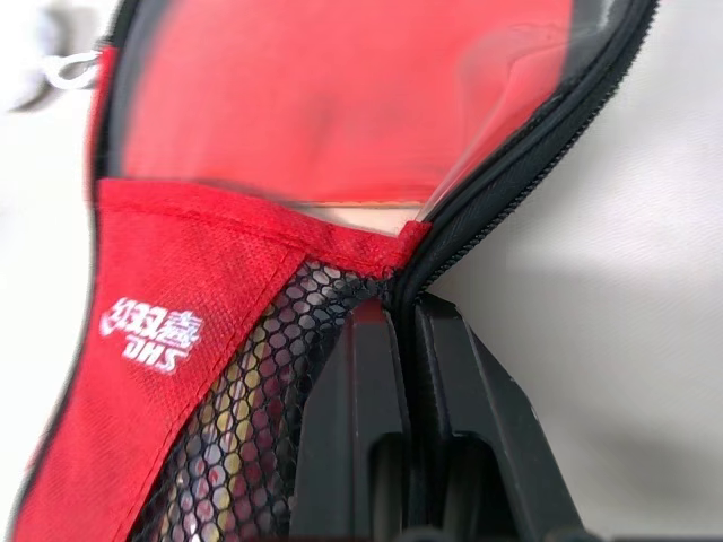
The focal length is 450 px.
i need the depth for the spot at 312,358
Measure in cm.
~9.6 centimeters.
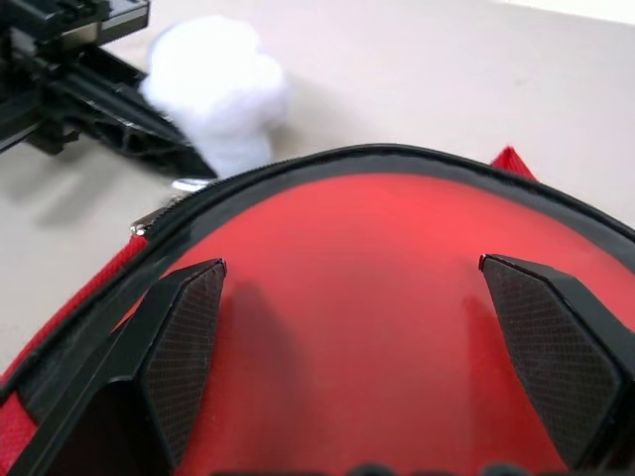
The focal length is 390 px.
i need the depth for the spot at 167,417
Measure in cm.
~6.7 centimeters.
